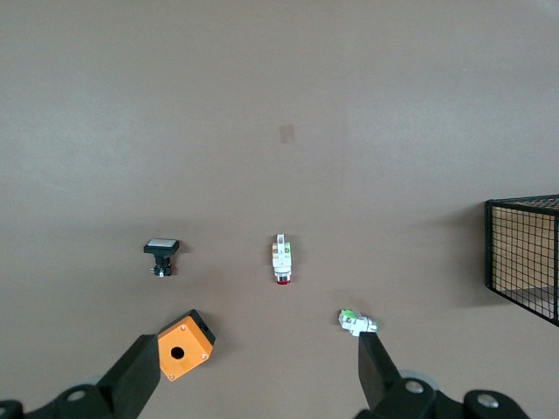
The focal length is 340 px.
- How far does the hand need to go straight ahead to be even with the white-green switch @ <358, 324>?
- About 39.1 centimeters
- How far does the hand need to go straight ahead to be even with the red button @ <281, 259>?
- About 38.5 centimeters
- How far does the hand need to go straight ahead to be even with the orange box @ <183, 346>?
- About 36.2 centimeters
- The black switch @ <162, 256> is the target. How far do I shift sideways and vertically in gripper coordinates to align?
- Left by 18.8 centimeters; down by 4.3 centimeters
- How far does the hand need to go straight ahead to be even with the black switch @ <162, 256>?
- About 39.0 centimeters
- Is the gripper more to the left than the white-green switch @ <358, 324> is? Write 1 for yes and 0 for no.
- 1
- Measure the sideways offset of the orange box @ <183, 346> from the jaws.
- Left by 14.8 centimeters
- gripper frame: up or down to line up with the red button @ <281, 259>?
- Down
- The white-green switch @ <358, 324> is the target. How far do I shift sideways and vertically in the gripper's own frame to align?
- Right by 13.8 centimeters; down by 15.9 centimeters
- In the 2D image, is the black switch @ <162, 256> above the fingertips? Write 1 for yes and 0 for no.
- 1
